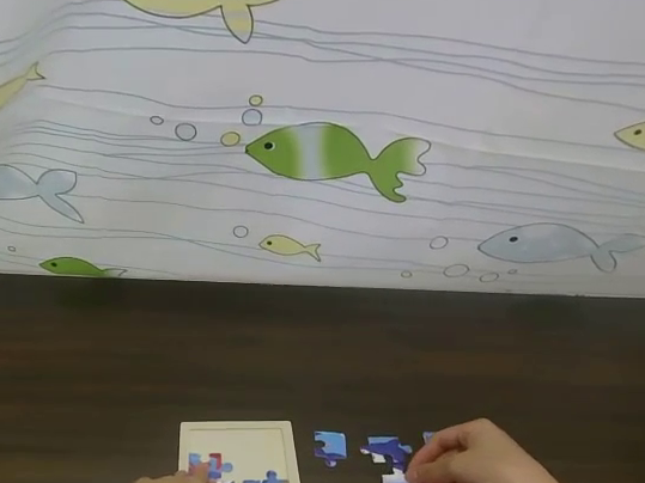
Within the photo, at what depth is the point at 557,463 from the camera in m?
0.593

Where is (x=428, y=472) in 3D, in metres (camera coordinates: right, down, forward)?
(0.092, 0.221, 0.473)

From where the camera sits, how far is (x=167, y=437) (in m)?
0.493

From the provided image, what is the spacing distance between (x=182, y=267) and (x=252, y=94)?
0.247 m

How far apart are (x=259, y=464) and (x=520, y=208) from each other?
1.247ft

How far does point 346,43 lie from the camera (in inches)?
19.07

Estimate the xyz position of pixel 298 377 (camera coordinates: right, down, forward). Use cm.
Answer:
(-2.6, 16.4, 59.3)

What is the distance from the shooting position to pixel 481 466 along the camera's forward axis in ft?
1.448

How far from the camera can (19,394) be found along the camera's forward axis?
0.505 metres

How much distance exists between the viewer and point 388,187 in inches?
23.10

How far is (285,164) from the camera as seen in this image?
1.881 feet

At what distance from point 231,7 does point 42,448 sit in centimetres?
44.2

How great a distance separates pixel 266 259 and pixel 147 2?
0.314 meters

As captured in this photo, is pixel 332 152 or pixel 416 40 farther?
pixel 332 152

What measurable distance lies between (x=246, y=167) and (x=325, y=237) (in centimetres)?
12.5

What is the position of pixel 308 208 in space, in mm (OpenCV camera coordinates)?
(-16, -39, 604)

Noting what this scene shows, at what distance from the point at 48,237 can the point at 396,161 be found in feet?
1.282

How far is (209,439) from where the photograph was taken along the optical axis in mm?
498

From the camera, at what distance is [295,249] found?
635 millimetres
